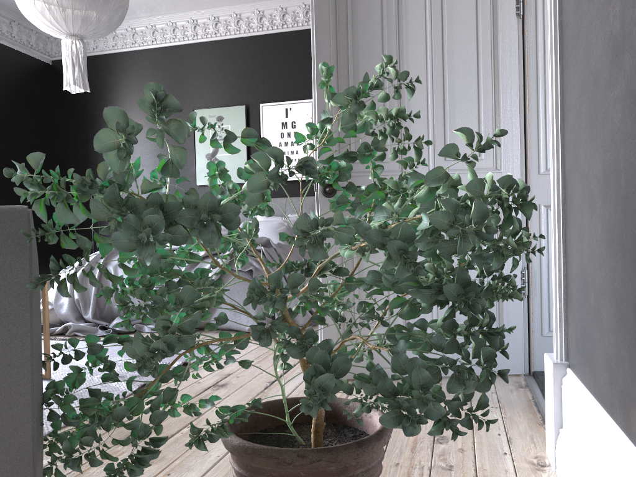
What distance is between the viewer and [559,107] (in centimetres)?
170

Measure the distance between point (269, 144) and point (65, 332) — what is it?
4126 mm

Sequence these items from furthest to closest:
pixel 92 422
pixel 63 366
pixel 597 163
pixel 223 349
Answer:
pixel 63 366
pixel 597 163
pixel 223 349
pixel 92 422

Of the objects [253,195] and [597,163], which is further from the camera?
[597,163]

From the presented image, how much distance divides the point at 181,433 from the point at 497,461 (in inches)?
46.0

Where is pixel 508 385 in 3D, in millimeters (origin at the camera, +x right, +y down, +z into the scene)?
(935, 665, 2696)

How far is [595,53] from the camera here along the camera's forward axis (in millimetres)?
1295

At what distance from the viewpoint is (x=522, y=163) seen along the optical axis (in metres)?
2.88

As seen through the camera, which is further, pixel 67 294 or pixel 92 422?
pixel 92 422

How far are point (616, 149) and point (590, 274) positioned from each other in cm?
37

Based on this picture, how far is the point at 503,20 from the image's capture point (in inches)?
112

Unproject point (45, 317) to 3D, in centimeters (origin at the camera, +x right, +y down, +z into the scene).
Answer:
(-149, 37, 302)

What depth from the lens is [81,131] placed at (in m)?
8.18

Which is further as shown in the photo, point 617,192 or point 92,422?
point 617,192

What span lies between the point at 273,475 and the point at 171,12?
305 inches

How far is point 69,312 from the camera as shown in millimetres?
4735

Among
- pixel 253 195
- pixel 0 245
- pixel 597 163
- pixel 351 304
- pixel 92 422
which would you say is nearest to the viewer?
pixel 253 195

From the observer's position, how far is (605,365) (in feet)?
4.14

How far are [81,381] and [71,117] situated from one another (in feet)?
26.8

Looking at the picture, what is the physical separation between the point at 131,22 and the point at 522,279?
7.03m

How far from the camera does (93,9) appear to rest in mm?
3784

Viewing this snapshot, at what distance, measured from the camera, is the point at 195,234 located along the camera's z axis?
2.49 ft

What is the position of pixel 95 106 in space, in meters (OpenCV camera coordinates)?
(-3.27, -2.11, 8.11)
